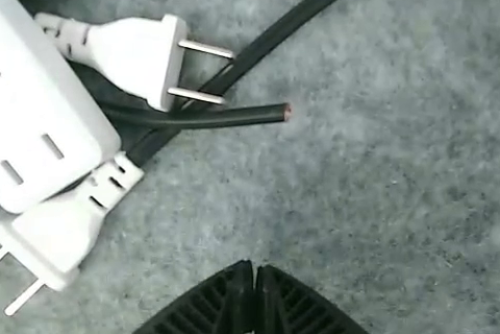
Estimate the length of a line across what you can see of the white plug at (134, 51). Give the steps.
True size ≈ 1.9 cm
Edge pixels: (115, 84), (152, 20)
Size in pixels = sqrt((152 - 115)^2 + (84 - 20)^2) = 74 px
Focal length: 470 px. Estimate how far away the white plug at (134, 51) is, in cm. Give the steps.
Depth = focal length * true size / size in pixels = 470 * 1.9 / 74 = 12.1 cm
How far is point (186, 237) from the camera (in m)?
0.138
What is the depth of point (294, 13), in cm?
13.2
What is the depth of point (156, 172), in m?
0.136
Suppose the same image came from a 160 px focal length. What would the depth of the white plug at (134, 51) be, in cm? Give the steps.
Depth = focal length * true size / size in pixels = 160 * 1.9 / 74 = 4.1 cm
